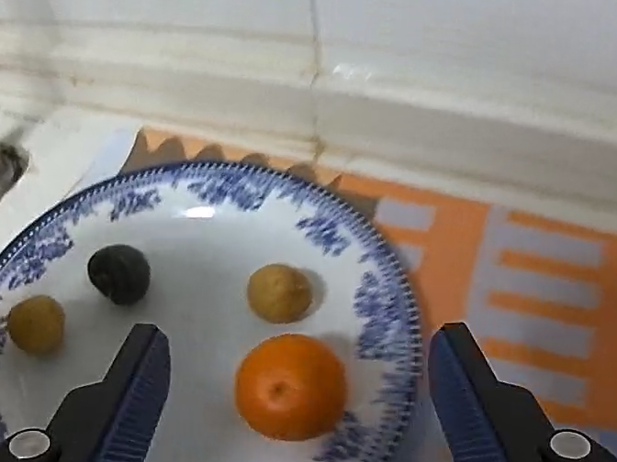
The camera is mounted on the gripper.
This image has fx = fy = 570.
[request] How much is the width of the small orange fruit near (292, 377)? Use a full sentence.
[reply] The estimated width of the small orange fruit near (292, 377) is 4.0 centimeters.
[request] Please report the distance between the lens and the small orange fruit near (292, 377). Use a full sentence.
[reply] The small orange fruit near (292, 377) lies at roughly 19.2 centimeters from the camera.
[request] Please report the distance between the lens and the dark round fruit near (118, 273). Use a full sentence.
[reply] The distance between the camera and the dark round fruit near (118, 273) comes out to 24.8 centimeters.
